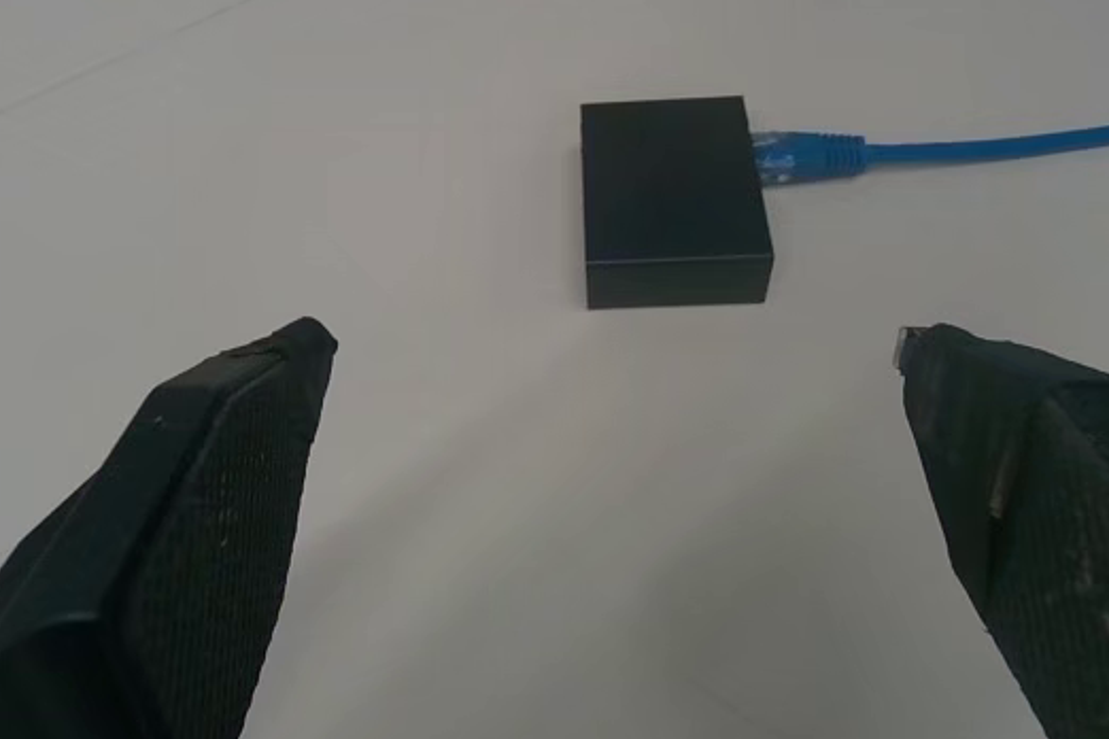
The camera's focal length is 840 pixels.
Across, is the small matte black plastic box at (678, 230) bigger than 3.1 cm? yes
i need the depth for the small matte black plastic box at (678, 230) ~19.4 cm
